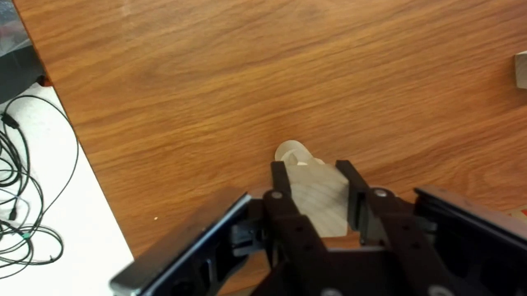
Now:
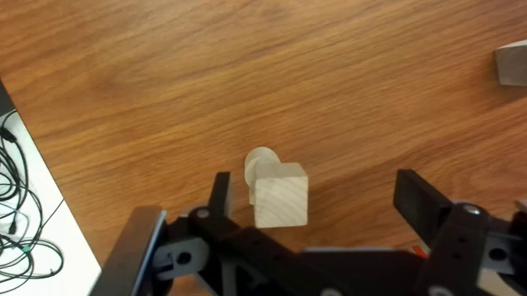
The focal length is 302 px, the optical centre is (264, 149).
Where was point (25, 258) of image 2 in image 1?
[25, 244]
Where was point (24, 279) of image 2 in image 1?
[23, 265]
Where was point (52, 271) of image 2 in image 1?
[51, 258]
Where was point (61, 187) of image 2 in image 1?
[97, 173]
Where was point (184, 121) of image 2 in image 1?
[220, 113]
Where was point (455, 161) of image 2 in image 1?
[471, 159]
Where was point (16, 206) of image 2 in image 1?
[17, 192]
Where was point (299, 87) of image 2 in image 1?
[330, 84]
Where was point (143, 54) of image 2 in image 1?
[184, 48]
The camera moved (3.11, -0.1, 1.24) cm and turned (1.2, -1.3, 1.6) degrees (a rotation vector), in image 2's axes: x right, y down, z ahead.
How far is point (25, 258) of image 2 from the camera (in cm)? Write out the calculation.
Same point in image 1: (25, 244)
Lens distortion: small
Corrected for the turn = (25, 244) rotated by (-1.2, 1.3, -1.6) degrees = (37, 256)
Parallax in x = 37 - 25 = 12 px
Pixels from centre = 37 - 264 = -227 px
Depth = (focal length × move right - pixels from centre × move ahead) / parallax = (302 × 3.11 - (-227) × 1.24) / 12 = (939.22 - (-281.48)) / 12 = 1220.7 / 12 = 101.7 cm
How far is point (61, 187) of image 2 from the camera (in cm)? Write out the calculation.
Same point in image 1: (97, 173)
Lens distortion: small
Corrected for the turn = (97, 173) rotated by (-1.2, 1.3, -1.6) degrees = (106, 184)
Parallax in x = 106 - 61 = 45 px
Pixels from centre = 106 - 264 = -158 px
Depth = (focal length × move right - pixels from centre × move ahead) / parallax = (302 × 3.11 - (-158) × 1.24) / 45 = (939.22 - (-195.92)) / 45 = 1135.14 / 45 = 25.2 cm
